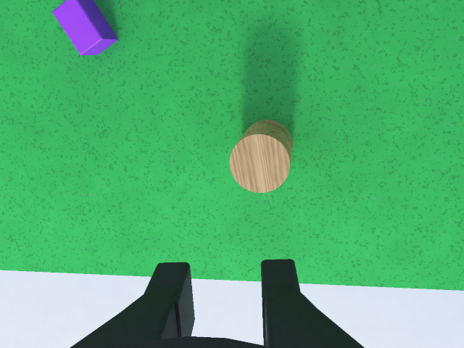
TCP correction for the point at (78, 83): left: 5.4 inches, up: 1.7 inches
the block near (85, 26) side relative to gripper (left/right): left
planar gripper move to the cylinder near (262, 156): right: 0.6 inches, up: 0.1 inches
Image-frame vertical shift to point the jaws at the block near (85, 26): up
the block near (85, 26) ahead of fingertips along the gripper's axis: 8.0 inches
